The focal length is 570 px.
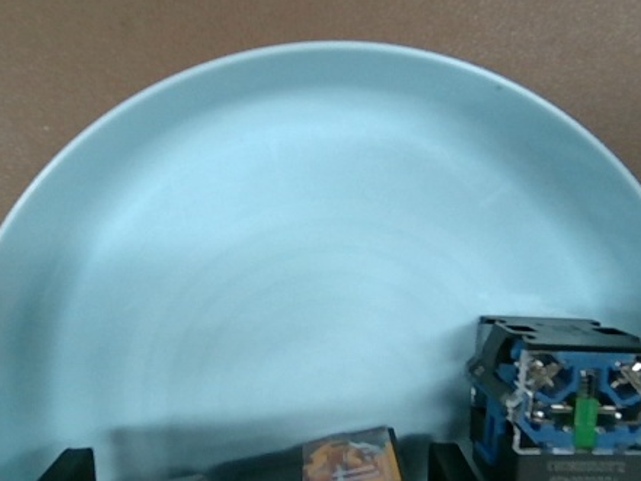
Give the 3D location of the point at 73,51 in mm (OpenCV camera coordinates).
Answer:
(-63, -48, 141)

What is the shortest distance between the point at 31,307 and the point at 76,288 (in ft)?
0.038

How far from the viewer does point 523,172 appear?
0.144 m

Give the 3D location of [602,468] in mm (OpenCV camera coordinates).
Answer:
(64, 52, 128)

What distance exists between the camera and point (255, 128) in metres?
0.142

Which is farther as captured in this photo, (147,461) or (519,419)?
(147,461)

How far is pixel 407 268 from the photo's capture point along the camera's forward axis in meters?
0.149

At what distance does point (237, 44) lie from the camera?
0.468ft

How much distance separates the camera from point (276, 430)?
0.501 feet

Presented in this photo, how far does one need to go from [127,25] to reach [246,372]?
95 millimetres

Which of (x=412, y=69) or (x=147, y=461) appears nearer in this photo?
(x=412, y=69)

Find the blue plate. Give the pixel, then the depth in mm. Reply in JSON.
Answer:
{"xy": [266, 179], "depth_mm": 144}

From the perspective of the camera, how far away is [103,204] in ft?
0.456

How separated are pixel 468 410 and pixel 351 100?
3.47 inches

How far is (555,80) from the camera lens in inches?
5.80

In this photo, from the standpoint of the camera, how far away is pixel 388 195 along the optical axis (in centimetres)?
14.7

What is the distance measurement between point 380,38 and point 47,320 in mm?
112
